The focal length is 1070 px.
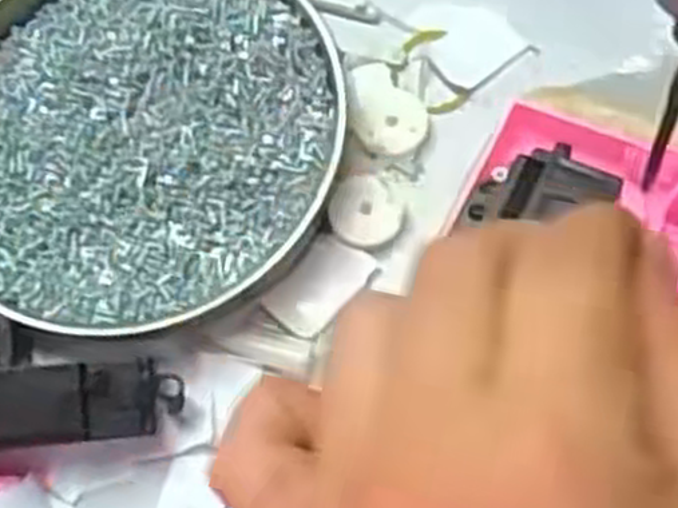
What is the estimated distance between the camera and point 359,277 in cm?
32.8

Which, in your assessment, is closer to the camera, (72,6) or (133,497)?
(133,497)

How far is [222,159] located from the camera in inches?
13.46

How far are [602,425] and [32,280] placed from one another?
8.50 inches

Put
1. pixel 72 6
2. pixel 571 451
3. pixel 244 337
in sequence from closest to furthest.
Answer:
1. pixel 571 451
2. pixel 244 337
3. pixel 72 6

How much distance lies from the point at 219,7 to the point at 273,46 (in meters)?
0.02

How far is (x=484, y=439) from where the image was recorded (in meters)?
0.17

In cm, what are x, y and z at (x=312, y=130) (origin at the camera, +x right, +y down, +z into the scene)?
(-0.8, -3.9, 33.8)

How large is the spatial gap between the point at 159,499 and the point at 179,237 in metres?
0.08

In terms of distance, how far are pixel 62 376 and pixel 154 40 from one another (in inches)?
4.73

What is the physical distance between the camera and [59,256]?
1.111 ft

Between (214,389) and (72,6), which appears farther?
(72,6)

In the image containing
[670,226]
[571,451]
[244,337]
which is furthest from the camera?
[244,337]

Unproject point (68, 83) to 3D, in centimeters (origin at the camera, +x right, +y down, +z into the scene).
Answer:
(-9.0, -5.7, 35.7)

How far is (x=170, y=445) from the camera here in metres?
0.32

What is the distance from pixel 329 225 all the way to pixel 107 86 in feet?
0.29

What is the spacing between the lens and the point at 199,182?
34.1cm

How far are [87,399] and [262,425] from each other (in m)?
0.10

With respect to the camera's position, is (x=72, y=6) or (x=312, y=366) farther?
(x=72, y=6)

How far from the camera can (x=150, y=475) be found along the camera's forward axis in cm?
31.4

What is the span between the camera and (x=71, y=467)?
0.32 metres

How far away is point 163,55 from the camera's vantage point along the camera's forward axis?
353mm

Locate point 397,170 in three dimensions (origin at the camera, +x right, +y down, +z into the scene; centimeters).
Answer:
(1.9, -2.7, 34.3)
